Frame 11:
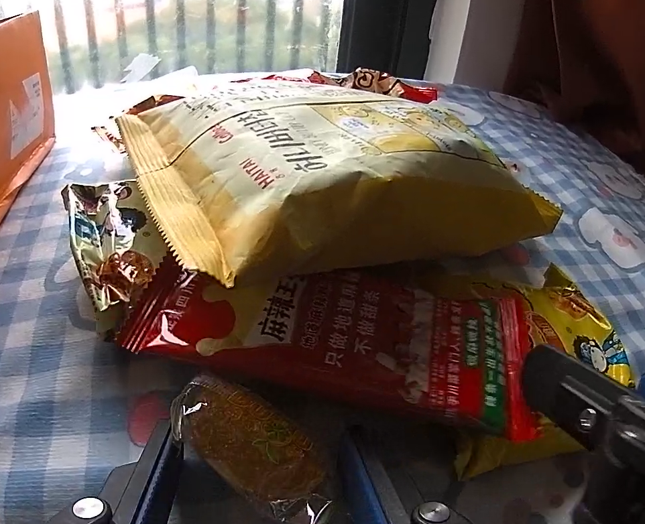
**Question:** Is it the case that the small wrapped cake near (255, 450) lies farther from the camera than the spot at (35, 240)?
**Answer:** Nope

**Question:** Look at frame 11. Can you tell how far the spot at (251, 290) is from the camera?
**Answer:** Approximately 12.7 centimeters

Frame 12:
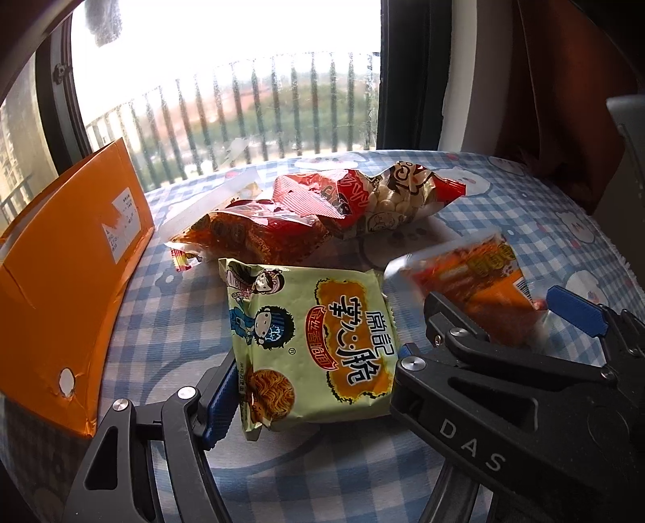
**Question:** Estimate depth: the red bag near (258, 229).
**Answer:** Approximately 15.5 centimeters

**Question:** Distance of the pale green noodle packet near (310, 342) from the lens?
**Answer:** Approximately 10.9 centimeters

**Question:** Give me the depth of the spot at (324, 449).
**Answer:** Approximately 10.1 centimeters

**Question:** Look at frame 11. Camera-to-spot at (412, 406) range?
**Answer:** Approximately 10.9 centimeters

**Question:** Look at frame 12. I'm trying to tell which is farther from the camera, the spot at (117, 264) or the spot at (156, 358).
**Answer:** The spot at (117, 264)

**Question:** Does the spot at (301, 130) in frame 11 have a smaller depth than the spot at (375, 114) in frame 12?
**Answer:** Yep

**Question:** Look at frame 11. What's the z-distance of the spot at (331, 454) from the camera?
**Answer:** Approximately 11.4 centimeters

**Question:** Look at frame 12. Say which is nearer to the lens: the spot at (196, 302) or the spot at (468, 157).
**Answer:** The spot at (196, 302)

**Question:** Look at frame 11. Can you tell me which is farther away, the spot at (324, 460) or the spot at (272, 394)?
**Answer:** The spot at (272, 394)

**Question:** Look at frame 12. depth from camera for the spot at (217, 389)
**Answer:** Approximately 7.6 centimeters

